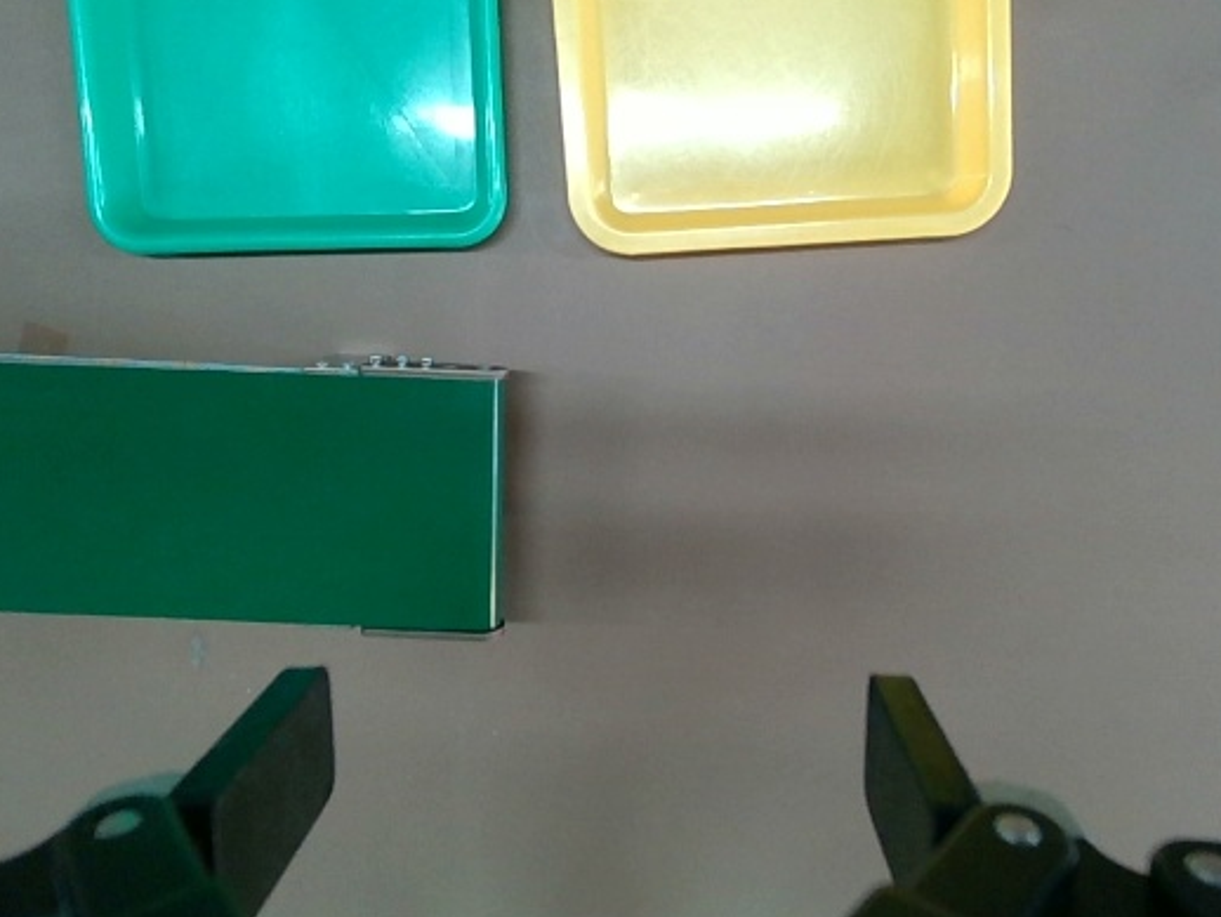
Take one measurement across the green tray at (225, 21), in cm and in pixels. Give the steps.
True span ≈ 25.0 cm
Opposite edges: (72, 26), (496, 14)
Span in the image = sqrt((496 - 72)^2 + (26 - 14)^2) = 424 px
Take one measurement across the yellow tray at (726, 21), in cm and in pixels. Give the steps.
True span ≈ 26.5 cm
Opposite edges: (556, 25), (1006, 17)
Span in the image = sqrt((1006 - 556)^2 + (25 - 17)^2) = 450 px
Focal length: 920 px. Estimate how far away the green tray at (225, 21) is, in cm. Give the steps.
Distance from the camera = focal length * true span / span in the image = 920 * 25.0 / 424 = 54.2 cm
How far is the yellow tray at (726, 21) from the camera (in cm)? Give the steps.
Distance from the camera = focal length * true span / span in the image = 920 * 26.5 / 450 = 54.2 cm
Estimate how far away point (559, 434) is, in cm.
58.7
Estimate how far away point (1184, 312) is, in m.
0.575
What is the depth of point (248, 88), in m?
0.560
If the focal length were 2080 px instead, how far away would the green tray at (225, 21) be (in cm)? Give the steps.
Distance from the camera = focal length * true span / span in the image = 2080 * 25.0 / 424 = 122.6 cm
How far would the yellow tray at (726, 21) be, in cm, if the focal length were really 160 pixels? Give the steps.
Distance from the camera = focal length * true span / span in the image = 160 * 26.5 / 450 = 9.4 cm
